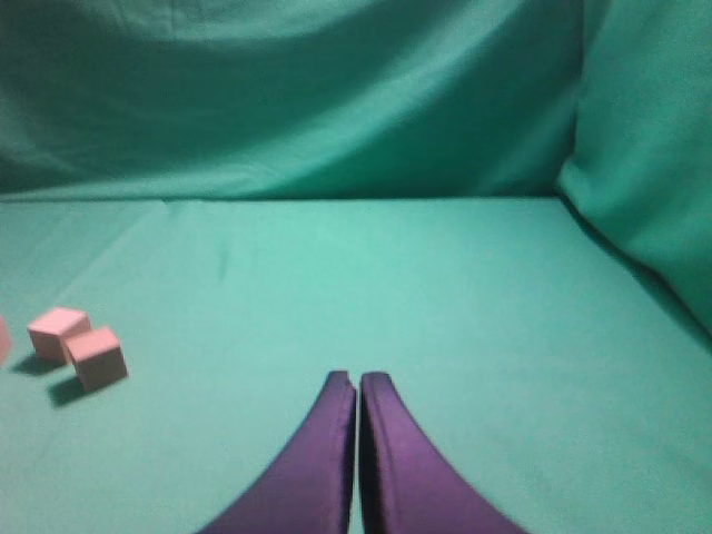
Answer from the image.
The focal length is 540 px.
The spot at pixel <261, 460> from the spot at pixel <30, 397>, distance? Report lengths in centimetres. approx. 17.6 cm
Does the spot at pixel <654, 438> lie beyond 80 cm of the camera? no
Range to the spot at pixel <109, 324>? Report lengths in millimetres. approx. 460 mm
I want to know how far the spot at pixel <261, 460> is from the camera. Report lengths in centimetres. approx. 31.8 cm
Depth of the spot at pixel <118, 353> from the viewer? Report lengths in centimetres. approx. 38.3 cm
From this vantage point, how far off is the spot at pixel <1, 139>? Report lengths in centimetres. approx. 75.2 cm
